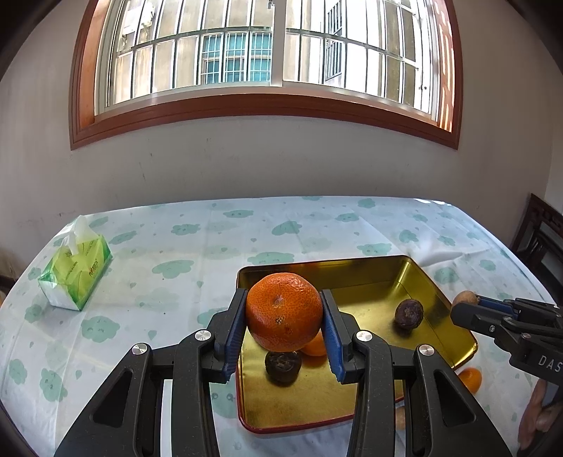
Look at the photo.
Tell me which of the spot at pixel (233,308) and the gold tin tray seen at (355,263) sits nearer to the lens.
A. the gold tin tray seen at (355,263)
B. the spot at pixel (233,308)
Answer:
B
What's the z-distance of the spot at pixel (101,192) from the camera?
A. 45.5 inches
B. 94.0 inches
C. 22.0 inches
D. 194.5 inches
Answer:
C
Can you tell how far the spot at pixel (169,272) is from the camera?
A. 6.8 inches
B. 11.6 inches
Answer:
B
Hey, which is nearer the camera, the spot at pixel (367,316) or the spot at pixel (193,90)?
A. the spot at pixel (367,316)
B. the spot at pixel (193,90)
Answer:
A
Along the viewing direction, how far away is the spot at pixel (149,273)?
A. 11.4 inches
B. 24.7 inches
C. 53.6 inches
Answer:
A
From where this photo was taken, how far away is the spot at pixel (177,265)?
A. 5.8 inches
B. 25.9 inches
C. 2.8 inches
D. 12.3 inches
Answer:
D
